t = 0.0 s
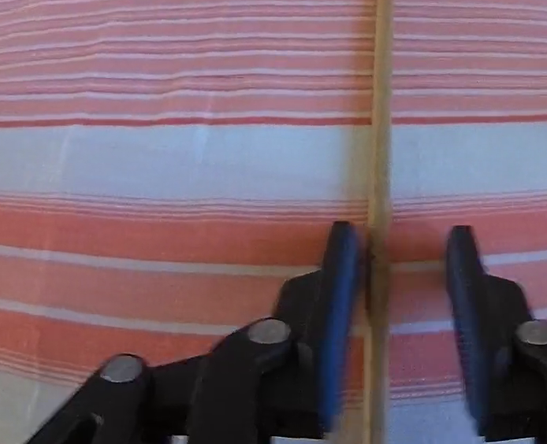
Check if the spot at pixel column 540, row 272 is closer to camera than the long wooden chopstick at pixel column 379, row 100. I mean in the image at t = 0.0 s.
yes

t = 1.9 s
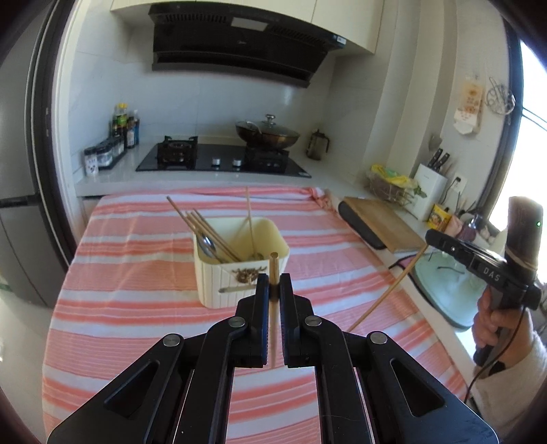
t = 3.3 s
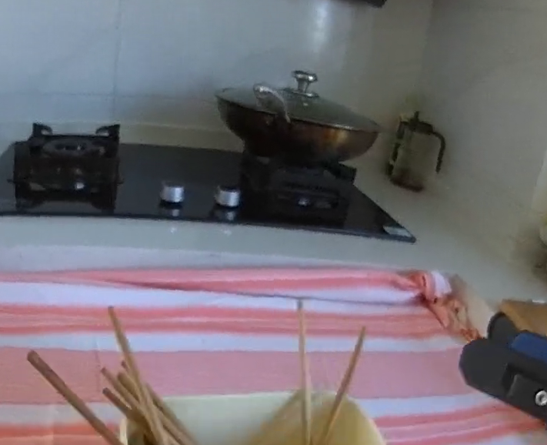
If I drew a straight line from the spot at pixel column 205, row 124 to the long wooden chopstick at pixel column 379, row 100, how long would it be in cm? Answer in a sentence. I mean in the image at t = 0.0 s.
It comes to 5.5 cm.

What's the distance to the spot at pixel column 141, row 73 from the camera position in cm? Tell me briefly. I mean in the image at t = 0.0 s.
Roughly 16.1 cm.

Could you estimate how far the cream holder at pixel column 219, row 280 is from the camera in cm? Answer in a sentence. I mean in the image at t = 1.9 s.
It's 33.3 cm away.

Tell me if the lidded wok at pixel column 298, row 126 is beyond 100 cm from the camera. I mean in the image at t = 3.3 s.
no

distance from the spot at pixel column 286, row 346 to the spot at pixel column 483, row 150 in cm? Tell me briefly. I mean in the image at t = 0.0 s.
Just about 9.1 cm.

